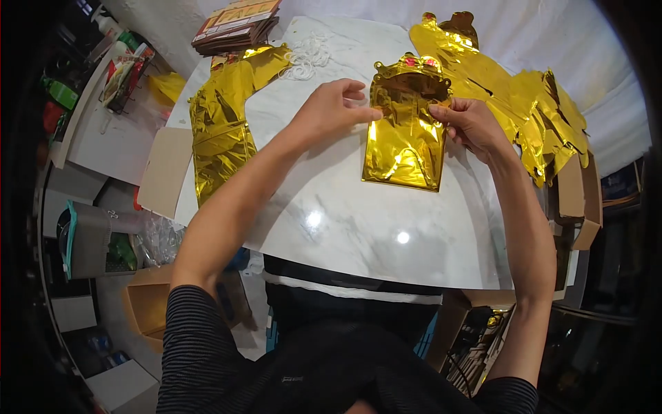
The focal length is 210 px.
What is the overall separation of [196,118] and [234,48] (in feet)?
0.684

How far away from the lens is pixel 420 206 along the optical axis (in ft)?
1.069

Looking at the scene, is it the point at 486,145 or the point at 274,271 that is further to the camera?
the point at 274,271

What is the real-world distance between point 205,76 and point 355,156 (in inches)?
17.32

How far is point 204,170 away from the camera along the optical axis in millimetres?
349

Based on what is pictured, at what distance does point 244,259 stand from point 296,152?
848 millimetres

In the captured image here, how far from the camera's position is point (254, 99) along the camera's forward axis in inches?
14.62

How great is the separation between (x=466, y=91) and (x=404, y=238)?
34.9 centimetres

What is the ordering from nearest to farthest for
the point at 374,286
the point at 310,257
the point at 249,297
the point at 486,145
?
the point at 486,145, the point at 310,257, the point at 374,286, the point at 249,297

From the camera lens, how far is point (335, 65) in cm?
38.1

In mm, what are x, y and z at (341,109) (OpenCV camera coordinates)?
(9, -117, 260)

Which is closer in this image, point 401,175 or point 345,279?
point 401,175

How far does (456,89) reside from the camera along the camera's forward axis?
0.354 meters

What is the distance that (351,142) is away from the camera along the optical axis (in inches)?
13.71

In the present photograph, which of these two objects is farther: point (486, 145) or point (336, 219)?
point (336, 219)

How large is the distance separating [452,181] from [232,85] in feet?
1.599

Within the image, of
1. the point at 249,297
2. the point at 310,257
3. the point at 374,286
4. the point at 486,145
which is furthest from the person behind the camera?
the point at 249,297

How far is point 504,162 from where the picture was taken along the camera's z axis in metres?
0.218

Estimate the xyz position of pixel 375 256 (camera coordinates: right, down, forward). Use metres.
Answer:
(0.063, 0.086, 0.314)

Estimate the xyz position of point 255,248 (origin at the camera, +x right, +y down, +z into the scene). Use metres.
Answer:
(-0.128, 0.079, 0.324)

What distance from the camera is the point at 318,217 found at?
32.9cm

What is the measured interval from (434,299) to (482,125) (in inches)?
17.60

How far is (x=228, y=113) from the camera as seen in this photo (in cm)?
37.0
